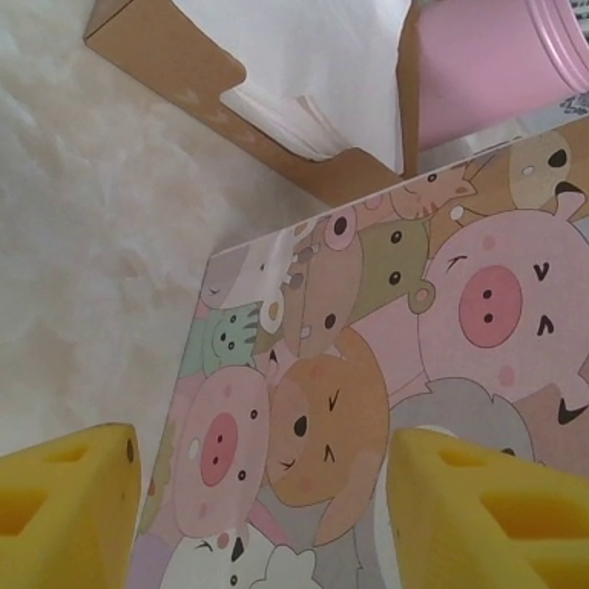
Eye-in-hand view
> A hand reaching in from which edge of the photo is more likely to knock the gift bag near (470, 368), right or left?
right
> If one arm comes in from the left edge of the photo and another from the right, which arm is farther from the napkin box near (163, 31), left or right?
right
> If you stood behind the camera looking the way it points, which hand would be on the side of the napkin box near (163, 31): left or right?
left
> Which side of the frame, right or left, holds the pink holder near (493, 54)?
right
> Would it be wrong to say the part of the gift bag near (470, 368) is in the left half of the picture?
yes
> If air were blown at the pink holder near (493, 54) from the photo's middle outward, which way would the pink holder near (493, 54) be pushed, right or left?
right
